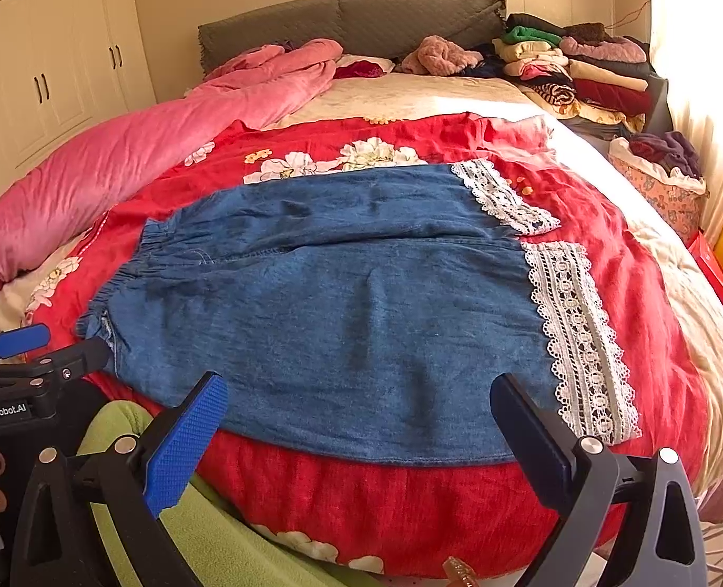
| the grey headboard located at x=352, y=20/the point at x=337, y=147 closer to camera | the point at x=337, y=147 |
| deeper of the point at x=155, y=95 and the point at x=338, y=371 | the point at x=155, y=95 |
| the point at x=323, y=333 camera depth | 24.9 centimetres |
| Euclidean distance the grey headboard located at x=352, y=20 to the point at x=155, y=95 | 196.5 centimetres |
| the point at x=515, y=63 depth | 125.4 centimetres |
